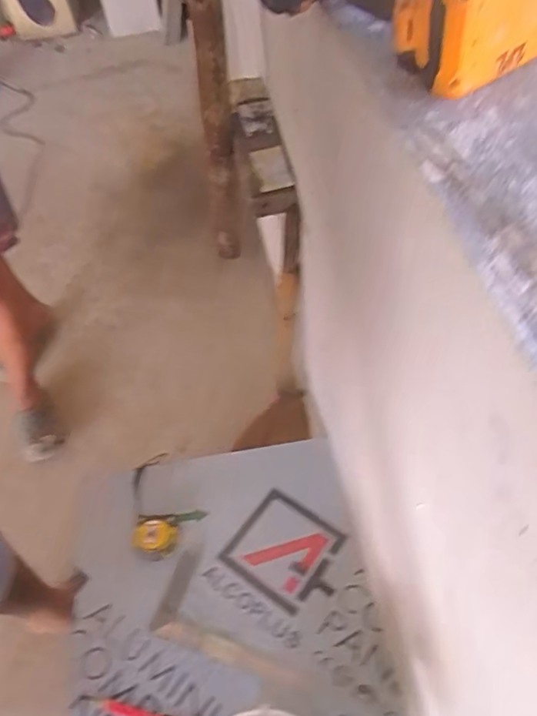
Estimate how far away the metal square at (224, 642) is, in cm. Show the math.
Edge pixels: (185, 551), (306, 688)
True span ≈ 26.6 cm
Span in the image = sqrt((306 - 185)^2 + (688 - 551)^2) = 183 px
Focal length ≈ 570 px
Depth = focal length * true span / span in the image = 570 * 26.6 / 183 = 82.9 cm
